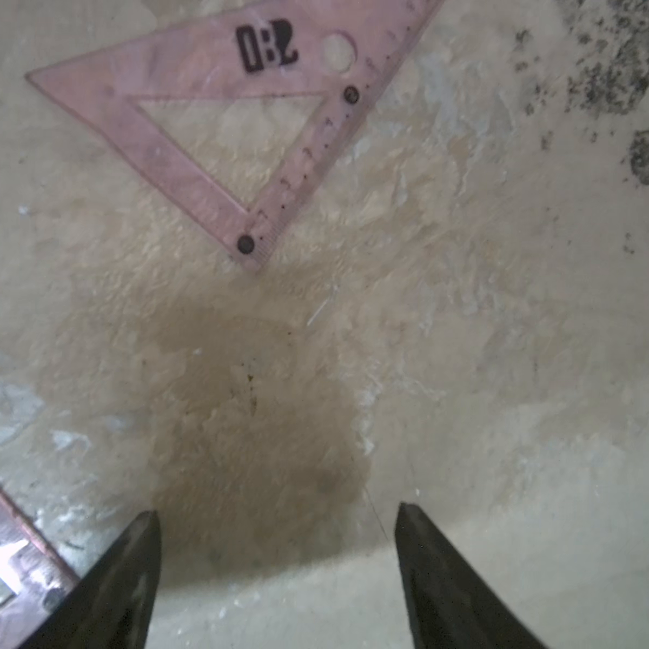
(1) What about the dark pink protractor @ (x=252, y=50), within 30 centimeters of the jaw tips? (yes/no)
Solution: Yes
